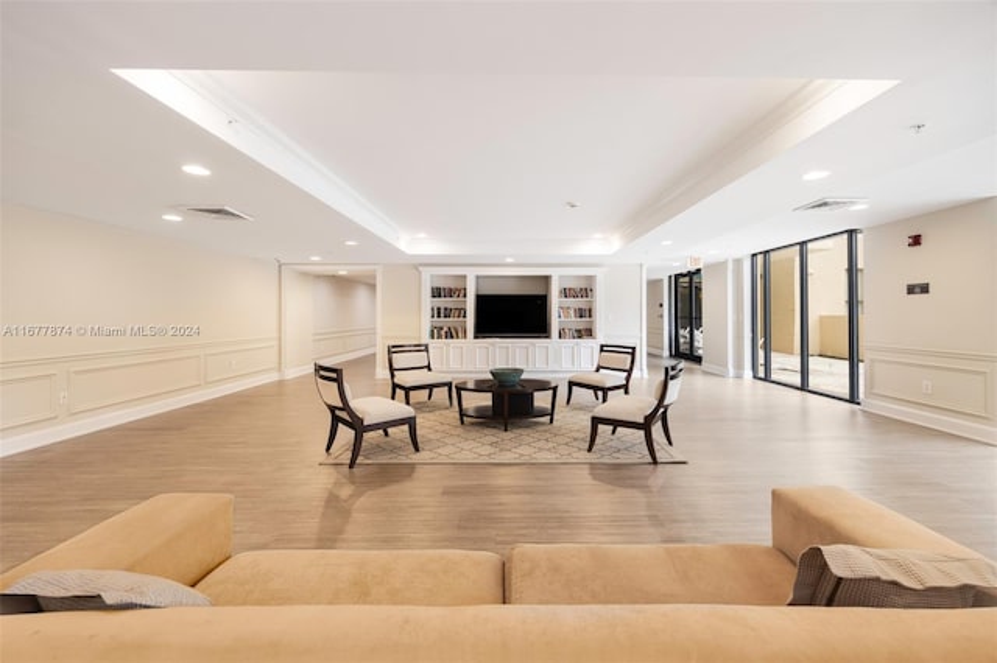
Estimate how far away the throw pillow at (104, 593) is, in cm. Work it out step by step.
Edge pixels: (0, 606), (208, 597)
Actual span ≈ 38.9 cm
Apparent span = sqrt((208 - 0)^2 + (606 - 597)^2) = 208 px
Focal length ≈ 420 px
Distance = focal length * actual span / apparent span = 420 * 38.9 / 208 = 78.5 cm
